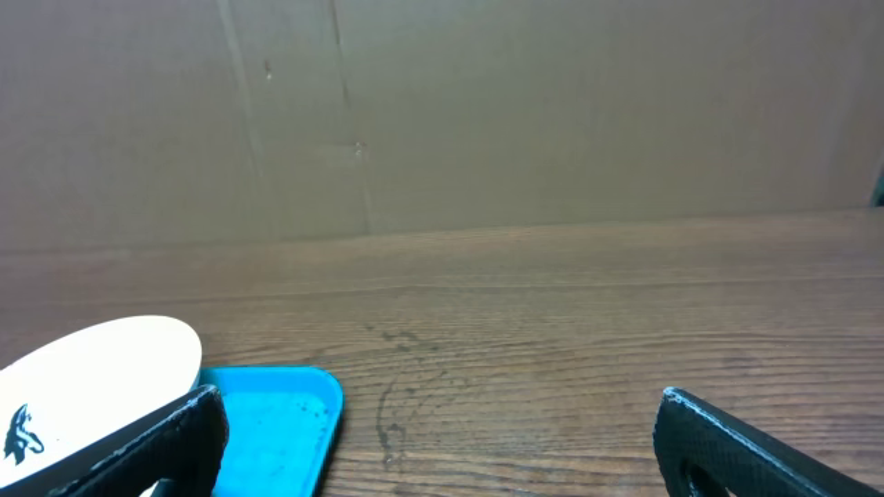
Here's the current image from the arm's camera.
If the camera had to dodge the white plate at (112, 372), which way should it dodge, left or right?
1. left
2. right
2. right
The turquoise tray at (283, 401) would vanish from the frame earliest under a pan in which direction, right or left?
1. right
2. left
1. right
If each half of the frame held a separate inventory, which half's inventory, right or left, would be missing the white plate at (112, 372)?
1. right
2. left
1. right
